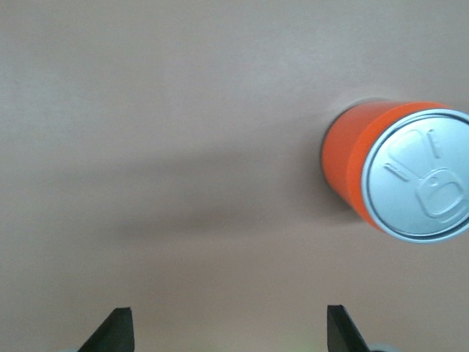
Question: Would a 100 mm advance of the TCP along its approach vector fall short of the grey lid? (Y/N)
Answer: Y

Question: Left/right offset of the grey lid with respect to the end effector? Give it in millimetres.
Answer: right: 227

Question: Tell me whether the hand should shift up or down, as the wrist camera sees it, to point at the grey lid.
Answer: up

